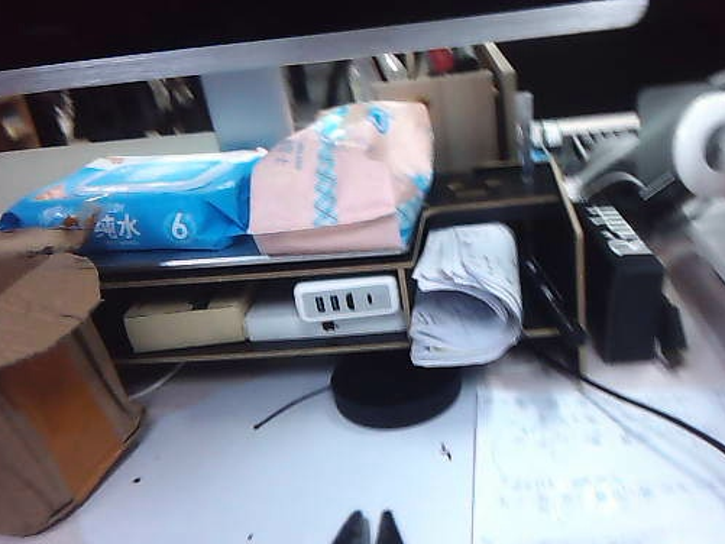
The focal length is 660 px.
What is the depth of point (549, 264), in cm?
55.4
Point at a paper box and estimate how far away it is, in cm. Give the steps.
Position in the image: (25, 398)
Edge pixels: (55, 255), (55, 523)
Apparent size = 523 - 255 = 268 px
Actual size ≈ 16.7 cm
Depth = focal length · actual size / apparent size = 660 · 16.7 / 268 = 41.1 cm
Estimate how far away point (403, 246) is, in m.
0.470
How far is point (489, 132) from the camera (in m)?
0.656
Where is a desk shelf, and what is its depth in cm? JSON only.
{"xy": [546, 229], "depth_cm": 57.5}
